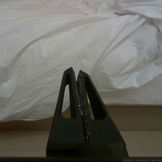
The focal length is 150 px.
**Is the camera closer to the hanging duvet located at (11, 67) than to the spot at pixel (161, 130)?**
Yes.

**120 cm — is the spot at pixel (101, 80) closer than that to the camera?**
Yes.

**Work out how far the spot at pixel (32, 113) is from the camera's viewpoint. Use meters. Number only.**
0.526

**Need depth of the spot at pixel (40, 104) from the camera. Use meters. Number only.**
0.501

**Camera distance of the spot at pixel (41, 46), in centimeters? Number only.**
46.2

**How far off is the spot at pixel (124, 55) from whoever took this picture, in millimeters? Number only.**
498

